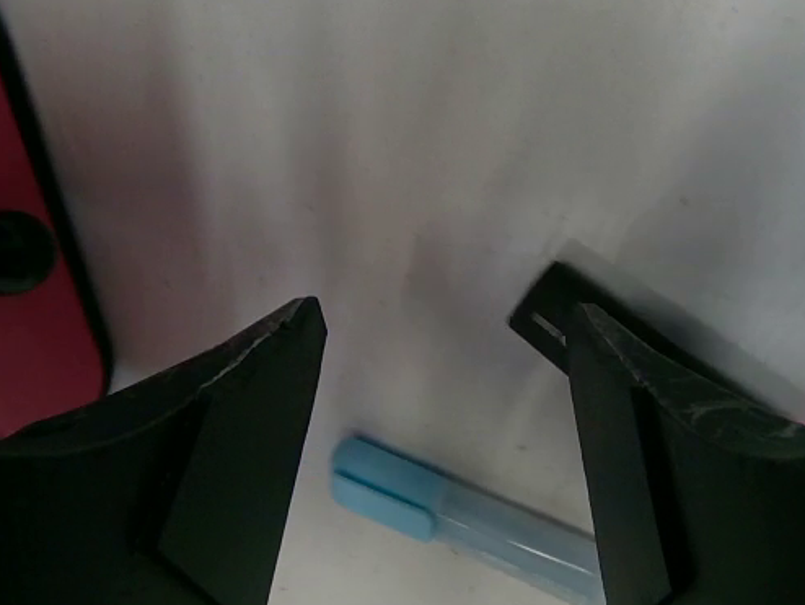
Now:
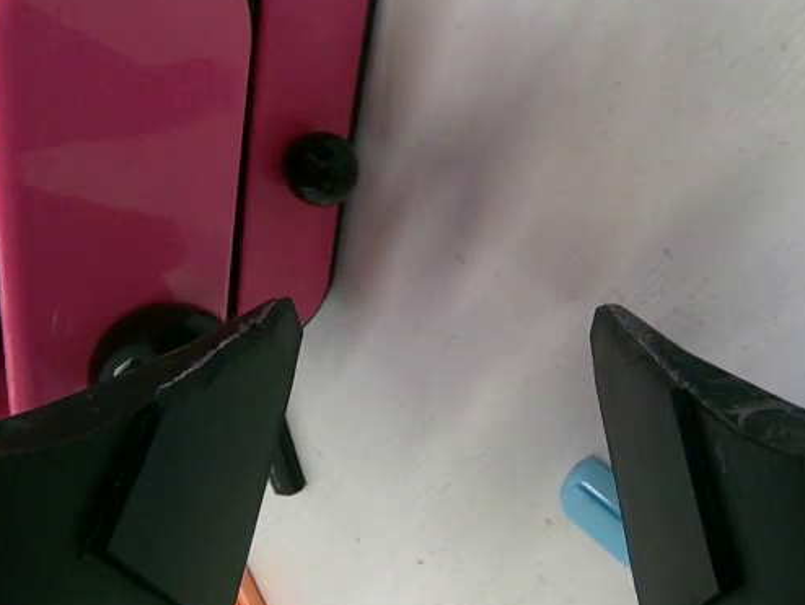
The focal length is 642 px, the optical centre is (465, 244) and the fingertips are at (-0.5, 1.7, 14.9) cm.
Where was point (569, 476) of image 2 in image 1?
[332, 465]
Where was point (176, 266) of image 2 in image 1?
out of view
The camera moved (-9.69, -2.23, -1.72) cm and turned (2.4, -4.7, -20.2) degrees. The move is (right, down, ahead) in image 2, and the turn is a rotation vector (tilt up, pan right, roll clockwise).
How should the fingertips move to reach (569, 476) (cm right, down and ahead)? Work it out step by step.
In image 1: (332, 465)
Lens distortion: small
Corrected for the turn = (332, 465) rotated by (-2.4, 4.7, 20.2) degrees = (312, 440)
Disparity in x = 312 - 569 = -257 px
Pixels from centre = 312 - 465 = -153 px
Depth = (focal length * move right - pixels from centre * move ahead) / disparity = (642 * (-9.69) - (-153) * (-1.72)) / (-257) = (-6220.98 - 263.16) / (-257) = -6484.14 / (-257) = 25.2 cm
Right of the camera = (x - centre x) * depth / focal length = (569 - 465) * 25.2 / 642 = 4.1 cm
Down from the camera = (y - centre y) * depth / focal length = (476 - 244) * 25.2 / 642 = 9.1 cm
From the fingertips = (right, down, depth) - fingertips = (4.1, 9.1, 25.2) - (-0.5, 1.7, 14.9) = (4.6, 7.4, 10.3) cm
Would the fingertips close on that exact spot? no
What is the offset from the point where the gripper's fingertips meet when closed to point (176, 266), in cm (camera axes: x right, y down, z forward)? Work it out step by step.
In image 1: out of view, so can't triangulate
Depth ~ 20.6 cm
Right of the camera = (x - centre x) * depth / focal length = (176 - 465) * 20.6 / 642 = -9.3 cm
Down from the camera = (y - centre y) * depth / focal length = (266 - 244) * 20.6 / 642 = 0.7 cm
From the fingertips = (right, down, depth) - fingertips = (-9.3, 0.7, 20.6) - (-0.5, 1.7, 14.9) = (-8.8, -1.0, 5.7) cm
Would the fingertips close on that exact spot? no
